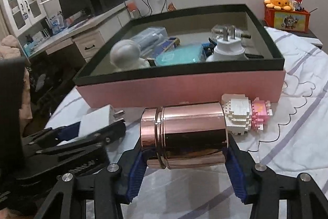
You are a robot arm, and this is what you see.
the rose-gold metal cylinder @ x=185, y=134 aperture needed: 5.4 centimeters
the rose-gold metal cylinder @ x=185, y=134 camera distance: 9.5 centimeters
